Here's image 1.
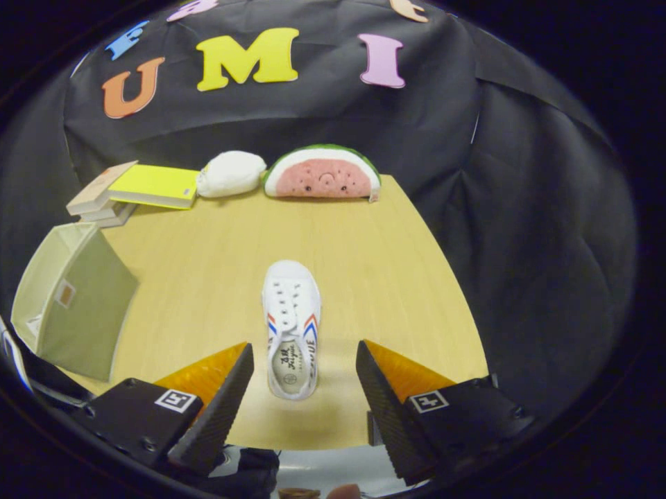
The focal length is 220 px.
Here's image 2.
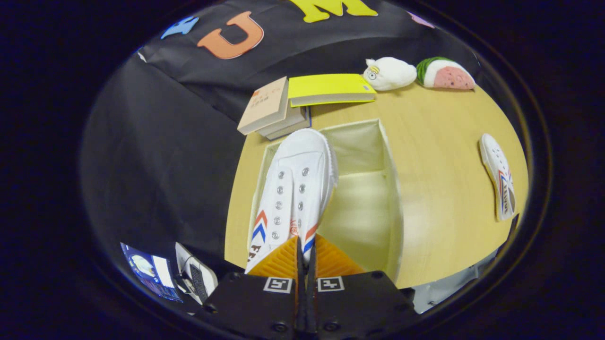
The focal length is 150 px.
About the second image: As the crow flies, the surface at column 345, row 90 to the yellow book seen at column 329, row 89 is 47mm.
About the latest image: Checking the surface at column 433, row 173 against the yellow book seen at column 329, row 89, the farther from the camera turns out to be the yellow book seen at column 329, row 89.
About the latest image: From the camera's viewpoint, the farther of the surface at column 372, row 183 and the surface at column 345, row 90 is the surface at column 345, row 90.
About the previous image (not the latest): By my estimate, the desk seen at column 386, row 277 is 375mm from the camera.
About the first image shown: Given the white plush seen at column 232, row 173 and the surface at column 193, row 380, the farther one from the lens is the white plush seen at column 232, row 173.
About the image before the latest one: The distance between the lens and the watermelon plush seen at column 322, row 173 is 483mm.
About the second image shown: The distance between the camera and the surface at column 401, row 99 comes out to 353mm.
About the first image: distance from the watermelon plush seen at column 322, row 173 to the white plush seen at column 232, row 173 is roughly 220mm
